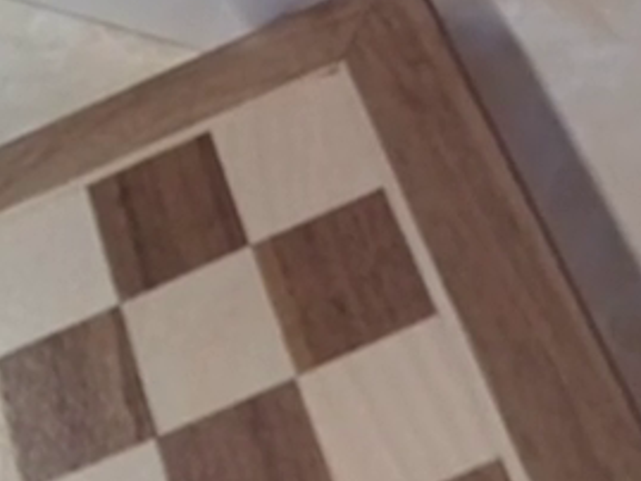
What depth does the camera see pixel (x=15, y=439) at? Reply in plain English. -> 244 millimeters from the camera.
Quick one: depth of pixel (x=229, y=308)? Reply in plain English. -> Approximately 244 millimeters.
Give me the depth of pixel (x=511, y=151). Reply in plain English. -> 270 millimeters from the camera.
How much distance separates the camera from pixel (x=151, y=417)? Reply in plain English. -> Roughly 238 millimeters.
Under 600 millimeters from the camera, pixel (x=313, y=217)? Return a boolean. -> true
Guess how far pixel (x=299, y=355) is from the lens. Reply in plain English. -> Its depth is about 236 millimeters.
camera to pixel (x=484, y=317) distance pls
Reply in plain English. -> Around 229 millimeters.
